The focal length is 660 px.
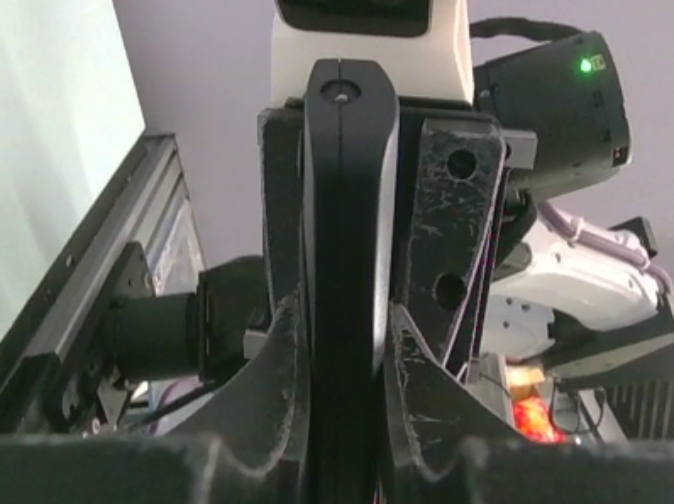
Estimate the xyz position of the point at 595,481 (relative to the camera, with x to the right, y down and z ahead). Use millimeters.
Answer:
(15, 14, 39)

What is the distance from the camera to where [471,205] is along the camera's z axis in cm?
18.0

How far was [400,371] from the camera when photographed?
0.106 metres

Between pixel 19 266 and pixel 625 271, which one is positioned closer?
pixel 19 266

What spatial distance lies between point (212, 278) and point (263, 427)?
15.96 inches

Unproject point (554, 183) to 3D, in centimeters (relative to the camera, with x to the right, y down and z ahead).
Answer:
(8.9, -2.8, 26.6)

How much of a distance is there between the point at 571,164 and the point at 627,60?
0.566 meters

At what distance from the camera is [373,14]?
17.8 cm

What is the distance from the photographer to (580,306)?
438 mm

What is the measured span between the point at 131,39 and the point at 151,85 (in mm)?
53

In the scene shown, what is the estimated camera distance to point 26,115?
16.75 inches

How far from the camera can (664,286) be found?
0.473 metres

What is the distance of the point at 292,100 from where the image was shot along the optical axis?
20.0cm

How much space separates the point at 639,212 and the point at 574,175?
652mm

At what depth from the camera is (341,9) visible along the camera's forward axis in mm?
178

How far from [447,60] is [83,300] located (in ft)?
1.193

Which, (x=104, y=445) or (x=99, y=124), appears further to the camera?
(x=99, y=124)

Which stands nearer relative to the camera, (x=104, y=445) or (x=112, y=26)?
(x=104, y=445)

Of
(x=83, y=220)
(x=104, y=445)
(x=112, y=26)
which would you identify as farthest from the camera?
(x=112, y=26)

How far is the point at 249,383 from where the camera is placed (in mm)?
101

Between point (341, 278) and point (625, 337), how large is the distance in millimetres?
434

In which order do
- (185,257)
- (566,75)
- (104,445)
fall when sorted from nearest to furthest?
(104,445) → (566,75) → (185,257)

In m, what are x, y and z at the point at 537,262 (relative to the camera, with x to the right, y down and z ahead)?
(0.115, 0.006, 0.377)
